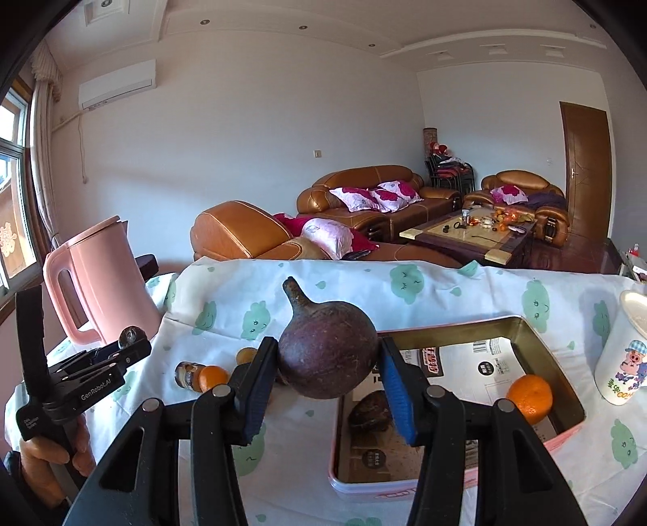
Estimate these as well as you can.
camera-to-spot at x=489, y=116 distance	2.72m
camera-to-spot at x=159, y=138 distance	1.61m
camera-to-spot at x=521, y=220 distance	1.61m
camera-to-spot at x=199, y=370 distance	0.24m
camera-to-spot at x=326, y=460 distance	0.16m
